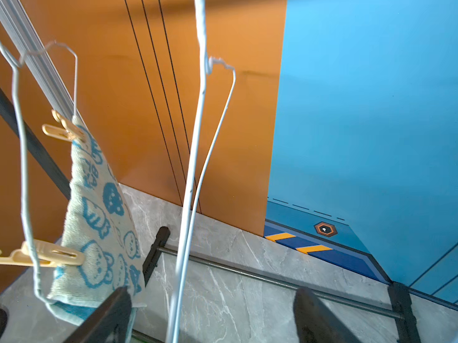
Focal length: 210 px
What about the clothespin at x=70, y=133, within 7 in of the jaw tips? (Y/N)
N.
